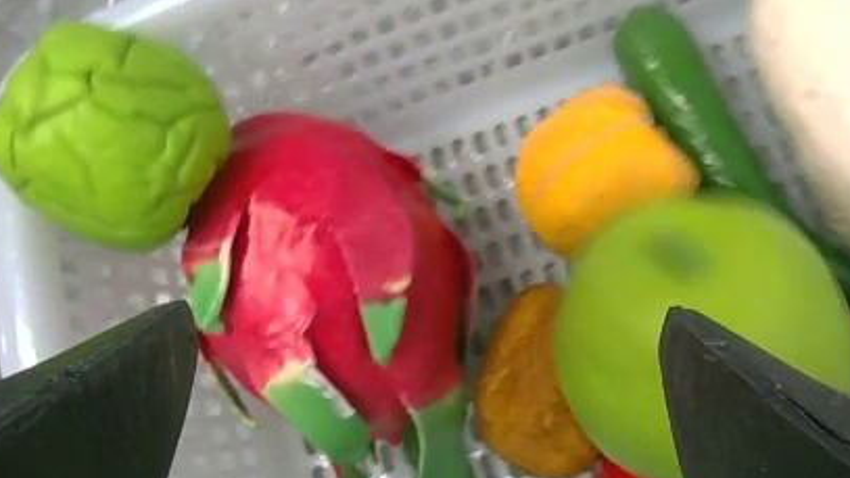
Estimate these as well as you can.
Input: How broad is the green ball near (109, 132) (inches)?
Output: A grasp on the green ball near (109, 132) requires a jaw opening of about 2.5 in.
